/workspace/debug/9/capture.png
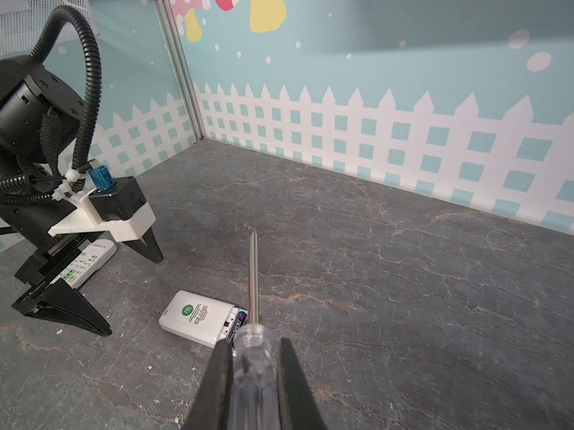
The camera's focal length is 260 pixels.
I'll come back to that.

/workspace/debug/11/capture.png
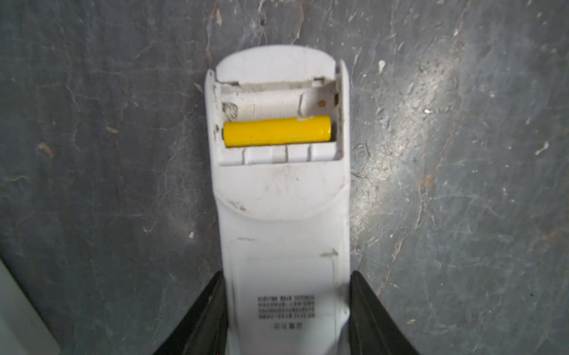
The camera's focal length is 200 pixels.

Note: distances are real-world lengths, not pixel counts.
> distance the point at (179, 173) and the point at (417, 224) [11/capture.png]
14.4 centimetres.
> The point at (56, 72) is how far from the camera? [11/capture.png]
10.3 centimetres.
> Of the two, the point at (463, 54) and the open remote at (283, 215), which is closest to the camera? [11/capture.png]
The open remote at (283, 215).
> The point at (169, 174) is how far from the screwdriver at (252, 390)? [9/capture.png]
69.9 centimetres.
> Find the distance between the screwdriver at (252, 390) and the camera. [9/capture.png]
7.3 centimetres.
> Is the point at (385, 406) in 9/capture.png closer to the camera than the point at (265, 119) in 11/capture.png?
No.
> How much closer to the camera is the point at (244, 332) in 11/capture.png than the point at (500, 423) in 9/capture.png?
17.4 centimetres.
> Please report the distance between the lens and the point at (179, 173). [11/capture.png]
11.4 centimetres.
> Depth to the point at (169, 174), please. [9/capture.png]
67.8 centimetres.
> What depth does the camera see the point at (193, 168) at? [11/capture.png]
11.3 centimetres.
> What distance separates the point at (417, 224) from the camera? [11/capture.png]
12.1 centimetres.
